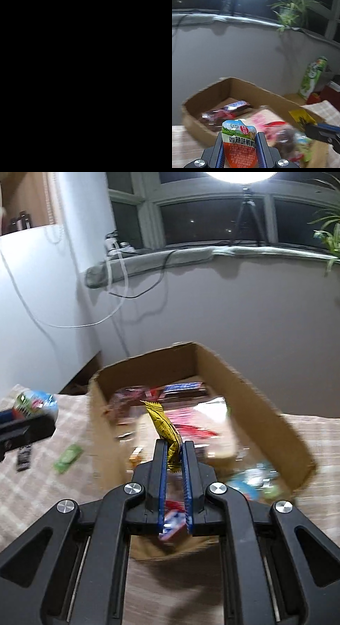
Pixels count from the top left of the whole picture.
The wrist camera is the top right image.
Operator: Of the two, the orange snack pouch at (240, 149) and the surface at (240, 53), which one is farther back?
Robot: surface at (240, 53)
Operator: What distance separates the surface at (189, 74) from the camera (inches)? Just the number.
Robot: 23.1
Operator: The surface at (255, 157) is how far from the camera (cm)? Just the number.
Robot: 9.6
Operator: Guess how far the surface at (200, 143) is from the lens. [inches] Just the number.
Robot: 8.9
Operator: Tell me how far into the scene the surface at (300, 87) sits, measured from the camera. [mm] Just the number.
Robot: 987
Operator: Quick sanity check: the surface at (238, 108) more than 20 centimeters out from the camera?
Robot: Yes
